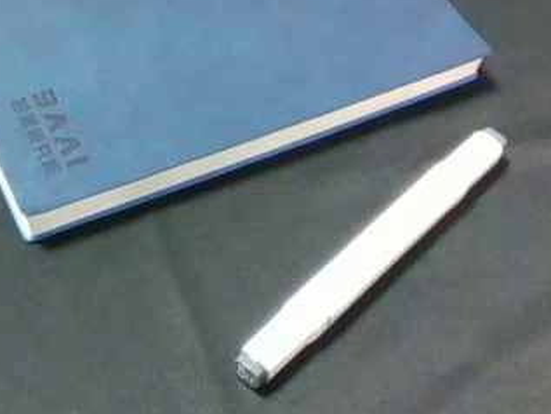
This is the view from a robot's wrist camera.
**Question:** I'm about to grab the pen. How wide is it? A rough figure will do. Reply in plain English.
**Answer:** 2 cm or so.

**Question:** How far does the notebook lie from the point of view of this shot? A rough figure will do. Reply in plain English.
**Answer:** Estimated at 44 cm.

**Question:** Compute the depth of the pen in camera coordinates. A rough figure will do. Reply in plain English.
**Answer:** About 39 cm from the camera.

